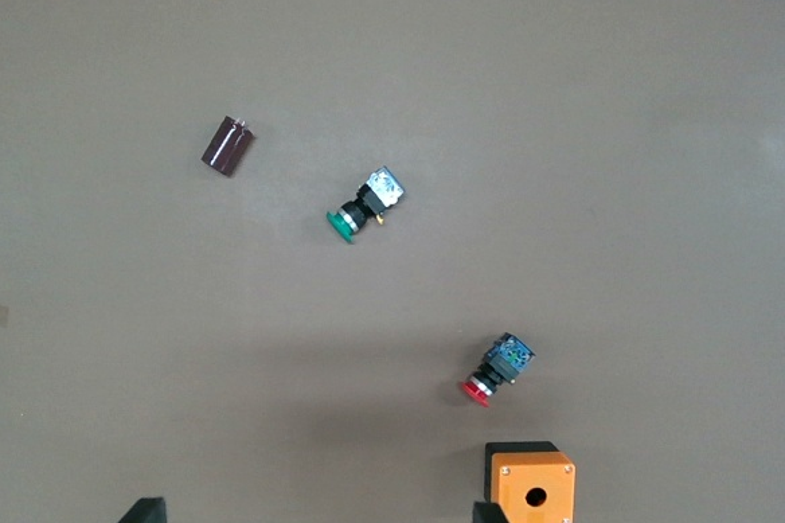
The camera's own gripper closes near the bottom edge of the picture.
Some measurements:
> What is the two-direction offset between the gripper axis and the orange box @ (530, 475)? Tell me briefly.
Go 19.0 centimetres right and 13.7 centimetres down.
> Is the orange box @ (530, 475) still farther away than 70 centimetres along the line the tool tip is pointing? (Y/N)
N
